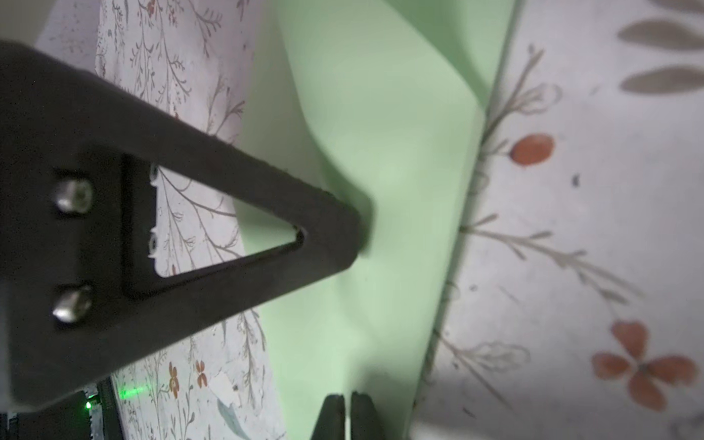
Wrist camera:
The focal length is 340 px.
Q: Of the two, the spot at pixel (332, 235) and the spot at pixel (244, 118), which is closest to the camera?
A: spot at pixel (332, 235)
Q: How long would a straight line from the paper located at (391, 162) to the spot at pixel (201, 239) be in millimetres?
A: 131
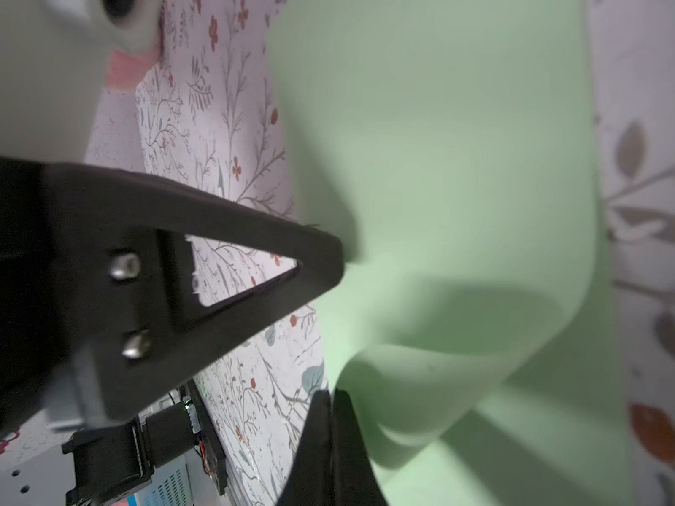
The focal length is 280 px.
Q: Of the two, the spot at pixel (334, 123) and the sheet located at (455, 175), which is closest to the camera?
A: sheet located at (455, 175)
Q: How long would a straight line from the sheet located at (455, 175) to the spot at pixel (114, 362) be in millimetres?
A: 97
